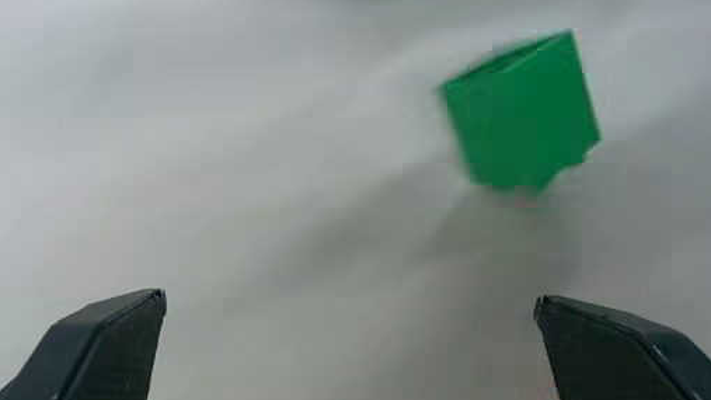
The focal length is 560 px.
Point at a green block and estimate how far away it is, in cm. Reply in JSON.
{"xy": [519, 107], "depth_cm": 18.0}
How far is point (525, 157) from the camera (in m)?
0.188
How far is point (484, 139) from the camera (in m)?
0.199
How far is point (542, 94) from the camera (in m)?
0.180
